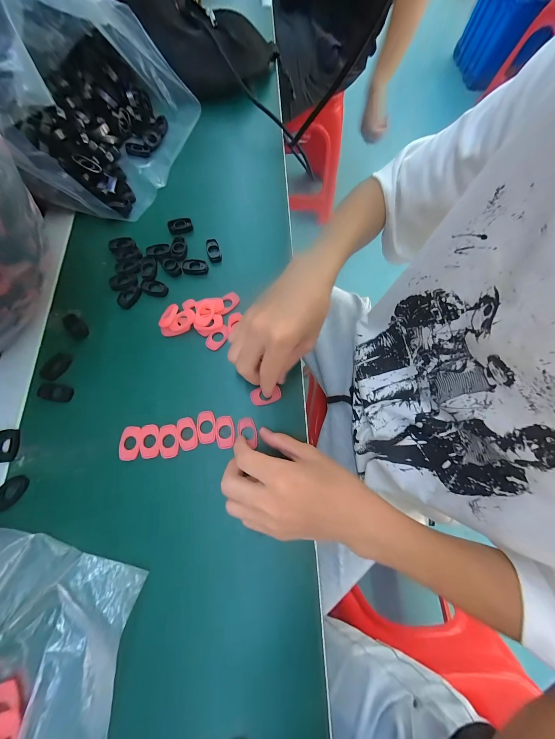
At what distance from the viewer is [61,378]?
0.836ft

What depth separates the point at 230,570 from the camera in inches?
12.53

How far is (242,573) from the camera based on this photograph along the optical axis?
0.32 m

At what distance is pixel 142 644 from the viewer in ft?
0.78

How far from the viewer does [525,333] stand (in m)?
0.18

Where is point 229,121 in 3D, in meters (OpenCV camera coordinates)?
(-0.081, -0.424, 0.405)

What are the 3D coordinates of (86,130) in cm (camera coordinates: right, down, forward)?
(-26.3, -33.0, 32.7)

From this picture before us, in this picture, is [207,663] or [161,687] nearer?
[161,687]

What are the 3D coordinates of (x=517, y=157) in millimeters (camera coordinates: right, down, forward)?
(179, -158, 177)

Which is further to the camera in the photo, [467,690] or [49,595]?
[467,690]

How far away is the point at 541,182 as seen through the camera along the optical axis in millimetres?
170

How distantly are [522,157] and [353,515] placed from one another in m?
0.29

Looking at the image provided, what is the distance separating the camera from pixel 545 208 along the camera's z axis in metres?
0.17

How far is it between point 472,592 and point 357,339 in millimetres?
303

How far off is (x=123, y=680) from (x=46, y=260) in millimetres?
433

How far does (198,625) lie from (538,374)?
1.352ft

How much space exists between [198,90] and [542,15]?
2.23 meters

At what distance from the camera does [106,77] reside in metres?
0.34

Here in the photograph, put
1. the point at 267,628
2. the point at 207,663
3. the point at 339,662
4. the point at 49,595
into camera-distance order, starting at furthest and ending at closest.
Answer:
1. the point at 339,662
2. the point at 267,628
3. the point at 207,663
4. the point at 49,595

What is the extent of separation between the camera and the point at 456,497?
0.839 ft

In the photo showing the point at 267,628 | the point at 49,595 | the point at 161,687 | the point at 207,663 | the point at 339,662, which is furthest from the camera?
the point at 339,662

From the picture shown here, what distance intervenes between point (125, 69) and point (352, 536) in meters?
0.65

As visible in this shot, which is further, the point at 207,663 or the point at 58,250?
the point at 58,250
